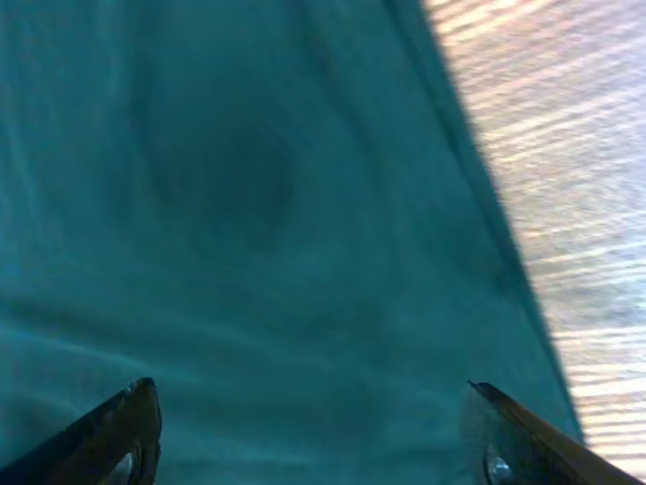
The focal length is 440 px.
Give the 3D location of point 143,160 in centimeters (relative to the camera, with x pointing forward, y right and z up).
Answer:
(17.9, -7.4, 3.4)

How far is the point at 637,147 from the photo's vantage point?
0.12 m

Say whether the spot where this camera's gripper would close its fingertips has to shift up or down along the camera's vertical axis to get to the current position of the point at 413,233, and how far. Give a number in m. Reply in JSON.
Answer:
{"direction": "up", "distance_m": 0.038}

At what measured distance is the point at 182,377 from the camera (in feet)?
0.70

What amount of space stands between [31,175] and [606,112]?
0.23 m

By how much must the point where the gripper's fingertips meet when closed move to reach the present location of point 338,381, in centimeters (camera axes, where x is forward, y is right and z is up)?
(8.7, 0.7, -2.3)

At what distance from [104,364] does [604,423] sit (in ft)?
0.75

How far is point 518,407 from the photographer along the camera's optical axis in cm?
7.8

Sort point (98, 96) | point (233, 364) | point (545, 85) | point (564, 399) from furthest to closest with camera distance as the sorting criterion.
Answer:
point (233, 364) > point (98, 96) > point (564, 399) > point (545, 85)

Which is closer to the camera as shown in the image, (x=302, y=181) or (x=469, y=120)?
(x=469, y=120)

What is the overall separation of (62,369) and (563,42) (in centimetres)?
27.7

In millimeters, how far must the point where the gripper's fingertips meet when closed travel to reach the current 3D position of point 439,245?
76

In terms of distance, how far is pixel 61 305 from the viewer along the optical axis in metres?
0.23

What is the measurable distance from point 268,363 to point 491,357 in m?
0.09

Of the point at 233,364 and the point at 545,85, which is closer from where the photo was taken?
the point at 545,85

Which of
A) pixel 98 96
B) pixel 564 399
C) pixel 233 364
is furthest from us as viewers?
pixel 233 364

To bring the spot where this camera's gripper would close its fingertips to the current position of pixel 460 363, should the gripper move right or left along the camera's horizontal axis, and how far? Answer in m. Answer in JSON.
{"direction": "right", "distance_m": 0.051}

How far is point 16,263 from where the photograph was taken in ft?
0.75

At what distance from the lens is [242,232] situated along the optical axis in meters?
0.17

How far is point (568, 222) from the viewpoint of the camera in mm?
134

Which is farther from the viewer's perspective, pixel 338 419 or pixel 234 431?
pixel 234 431

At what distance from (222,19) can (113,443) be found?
13.5cm

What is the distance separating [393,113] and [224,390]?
5.76 inches

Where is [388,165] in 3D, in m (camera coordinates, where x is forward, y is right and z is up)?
(0.147, 0.022, 0.026)

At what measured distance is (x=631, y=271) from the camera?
0.434 feet

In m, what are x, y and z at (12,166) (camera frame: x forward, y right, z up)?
(0.206, -0.148, 0.036)

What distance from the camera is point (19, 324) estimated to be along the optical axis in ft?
0.80
